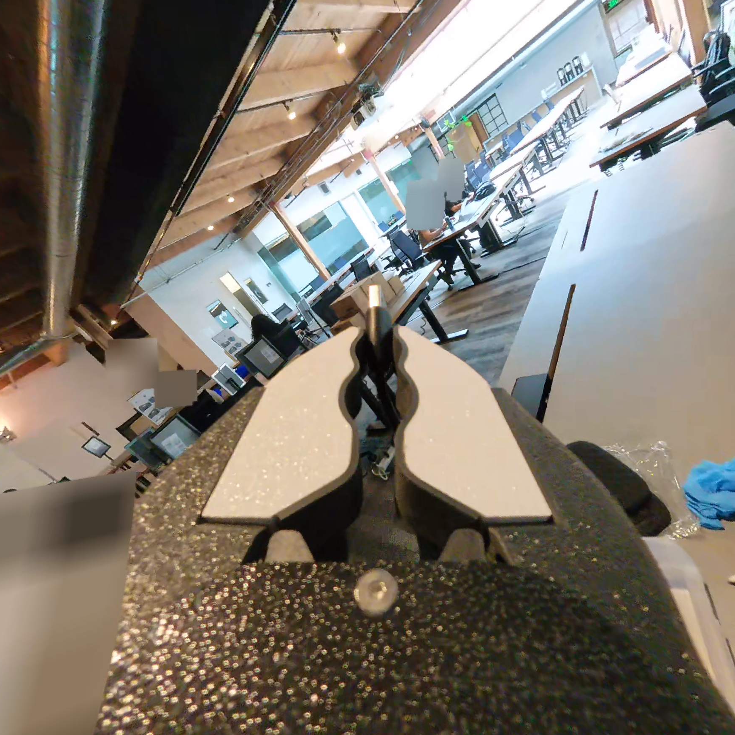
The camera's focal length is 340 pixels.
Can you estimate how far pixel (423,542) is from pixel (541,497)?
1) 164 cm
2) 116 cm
1)

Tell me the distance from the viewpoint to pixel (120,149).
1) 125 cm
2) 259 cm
2)

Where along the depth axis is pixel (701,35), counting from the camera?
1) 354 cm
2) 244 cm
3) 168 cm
1)

